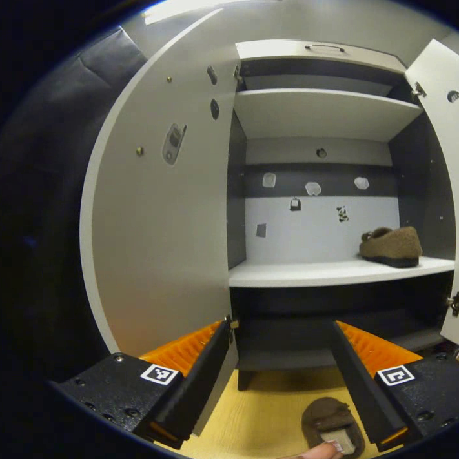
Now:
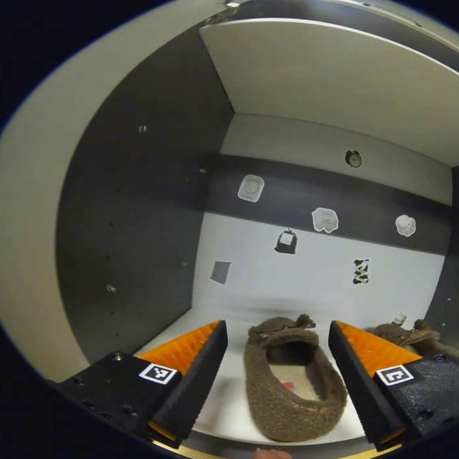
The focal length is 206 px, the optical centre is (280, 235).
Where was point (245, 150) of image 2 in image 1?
[259, 160]
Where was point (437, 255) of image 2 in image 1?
[391, 197]
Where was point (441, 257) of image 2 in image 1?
[394, 198]
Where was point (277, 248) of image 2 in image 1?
[290, 209]
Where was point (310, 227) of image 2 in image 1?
[306, 194]
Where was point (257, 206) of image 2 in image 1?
[274, 189]
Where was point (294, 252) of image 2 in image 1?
[300, 209]
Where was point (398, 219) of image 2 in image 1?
[355, 180]
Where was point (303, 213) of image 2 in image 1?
[301, 187]
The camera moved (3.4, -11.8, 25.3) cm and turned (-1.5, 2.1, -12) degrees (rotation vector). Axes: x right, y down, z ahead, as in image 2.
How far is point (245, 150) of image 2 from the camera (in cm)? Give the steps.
Same point in image 1: (259, 160)
Lens distortion: too large to triangulate
Estimated depth ≈ 31.1 cm
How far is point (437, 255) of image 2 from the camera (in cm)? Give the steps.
Same point in image 1: (391, 197)
Lens distortion: too large to triangulate
Estimated depth ≈ 31.6 cm
